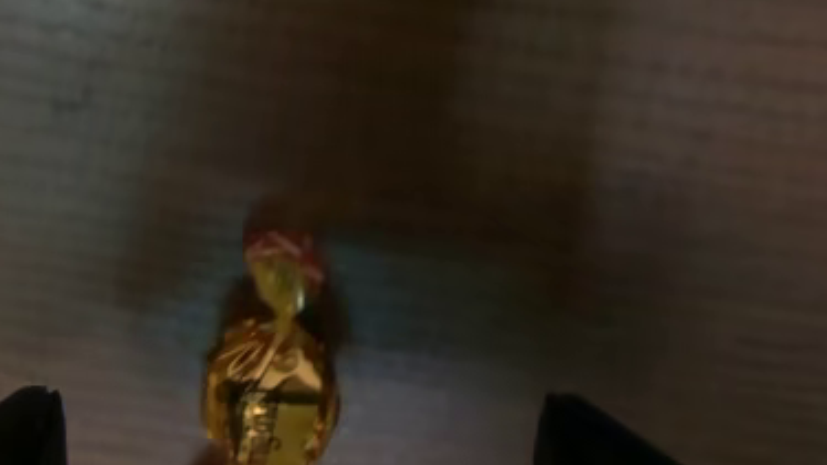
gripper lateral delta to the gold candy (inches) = left by 0.3
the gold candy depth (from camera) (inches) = 4.2
